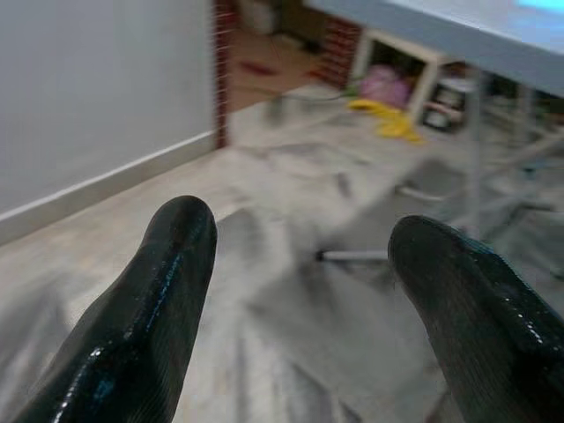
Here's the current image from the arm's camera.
camera range to the surface at (327, 349): 0.869 m
the surface at (423, 311) observed depth: 0.090 m
line length the surface at (306, 222) to the surface at (80, 202): 0.700 m
camera-to-surface at (246, 378) distance: 0.810 m
the surface at (365, 278) depth (from camera): 1.024 m
